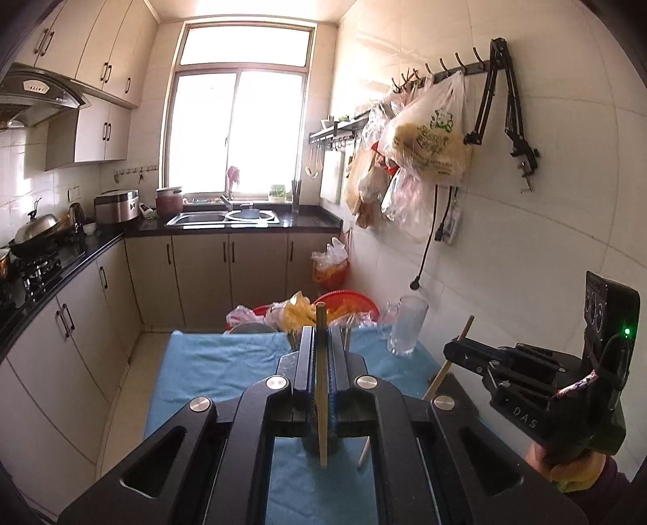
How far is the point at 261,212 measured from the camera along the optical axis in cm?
176.0

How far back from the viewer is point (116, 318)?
1075mm

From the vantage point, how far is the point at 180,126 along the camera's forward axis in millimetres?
1559

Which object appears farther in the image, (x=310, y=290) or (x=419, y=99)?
(x=310, y=290)

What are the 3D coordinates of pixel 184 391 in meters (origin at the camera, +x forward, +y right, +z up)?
(0.425, -0.294, -0.261)

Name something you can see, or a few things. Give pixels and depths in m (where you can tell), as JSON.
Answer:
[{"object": "pale wooden chopstick", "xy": [321, 387]}, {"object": "blue towel", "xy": [210, 363], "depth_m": 0.522}]

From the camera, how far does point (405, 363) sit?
1.984ft

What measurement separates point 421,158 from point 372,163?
1.518ft

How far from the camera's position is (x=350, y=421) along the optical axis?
0.066 m

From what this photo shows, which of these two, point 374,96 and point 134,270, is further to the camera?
point 134,270

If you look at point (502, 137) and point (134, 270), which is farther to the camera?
point (134, 270)

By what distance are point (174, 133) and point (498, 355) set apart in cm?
229.2

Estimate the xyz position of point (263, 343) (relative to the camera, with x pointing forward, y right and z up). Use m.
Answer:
(0.622, -0.152, -0.196)

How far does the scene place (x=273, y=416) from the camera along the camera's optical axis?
6.7 centimetres

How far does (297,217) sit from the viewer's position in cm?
176.7

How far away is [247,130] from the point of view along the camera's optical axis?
1741mm

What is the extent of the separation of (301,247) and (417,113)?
1.142 m

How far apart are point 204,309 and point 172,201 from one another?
818mm
